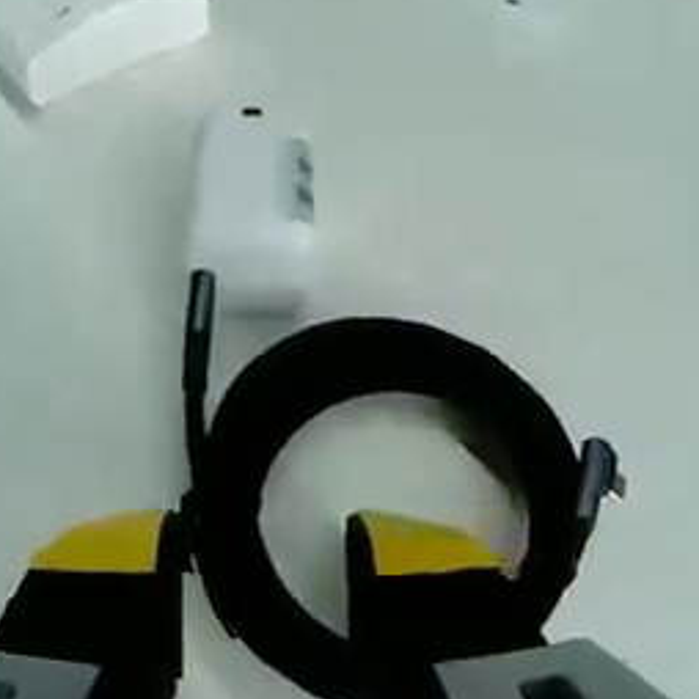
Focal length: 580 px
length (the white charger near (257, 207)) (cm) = 5.9
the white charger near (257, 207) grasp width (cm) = 3.0
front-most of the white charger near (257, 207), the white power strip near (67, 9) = white charger
